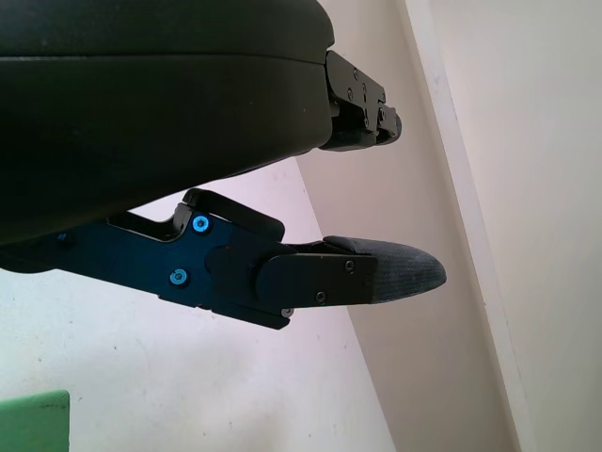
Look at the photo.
please estimate depth for point x=212, y=362
Answer:
Looks like 26.3 centimetres.
How far away from the viewer does point x=192, y=360 sit?
Answer:
Approximately 24.6 centimetres.
Looking at this photo, what's the depth of point x=281, y=413?
Answer:
About 32.0 centimetres from the camera.
Estimate the distance between the camera and point x=230, y=402.
Answer:
Depth: 26.8 centimetres.
Measure how far point x=383, y=63 and point x=281, y=413 are from each other.
Answer:
Looks like 41.4 centimetres.
How far is point x=383, y=63 from where the picture was taken?
Answer:
It's 46.6 centimetres away.
Point x=556, y=283 closer than 80 centimetres to the lens?
Answer:
yes
What distance is point x=428, y=94 from the camera at?
Answer:
Roughly 44.1 centimetres.
